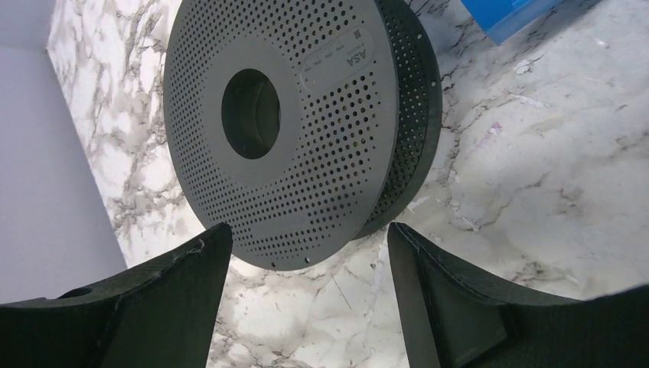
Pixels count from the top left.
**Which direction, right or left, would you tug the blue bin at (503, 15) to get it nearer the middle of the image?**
left

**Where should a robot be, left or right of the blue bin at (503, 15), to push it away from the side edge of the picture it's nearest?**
right

